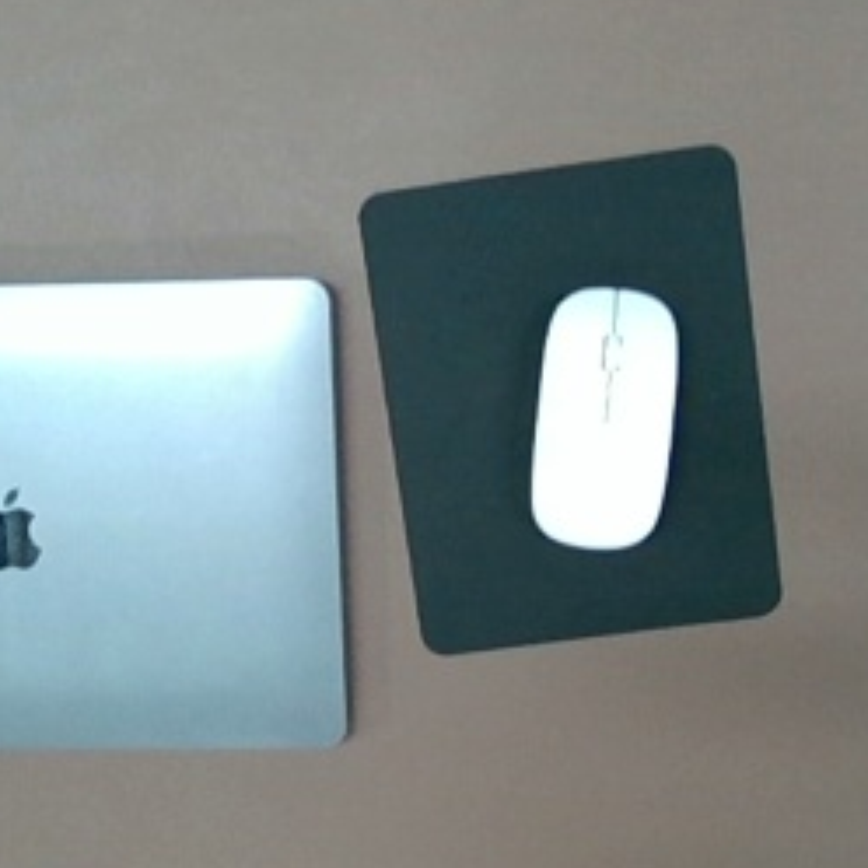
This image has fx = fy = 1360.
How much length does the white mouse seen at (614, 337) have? Approx. 0.111 m
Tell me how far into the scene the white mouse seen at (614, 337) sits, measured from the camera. Approx. 0.571 m
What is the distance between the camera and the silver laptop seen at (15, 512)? Approx. 0.609 m
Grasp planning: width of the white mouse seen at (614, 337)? Approx. 0.056 m
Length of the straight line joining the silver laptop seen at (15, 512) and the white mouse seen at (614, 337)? Approx. 0.278 m
